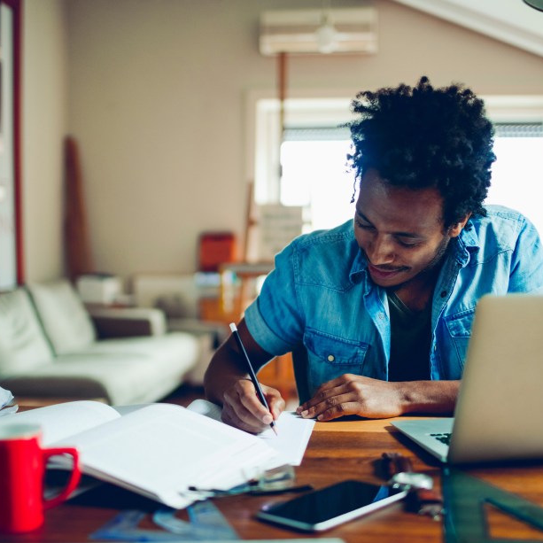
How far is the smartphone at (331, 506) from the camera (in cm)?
73.9
